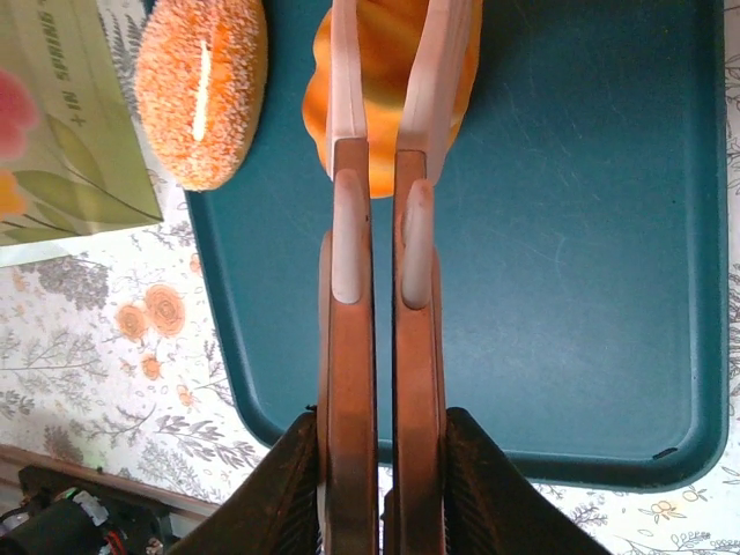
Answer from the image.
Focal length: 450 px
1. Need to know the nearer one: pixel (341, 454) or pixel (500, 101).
pixel (341, 454)
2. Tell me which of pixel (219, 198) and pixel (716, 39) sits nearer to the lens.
pixel (716, 39)
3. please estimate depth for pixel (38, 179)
23.7 cm
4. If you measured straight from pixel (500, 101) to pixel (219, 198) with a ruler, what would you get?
17.3 cm
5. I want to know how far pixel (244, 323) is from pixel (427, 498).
23.7 cm
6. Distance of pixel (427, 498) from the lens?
7.6 cm
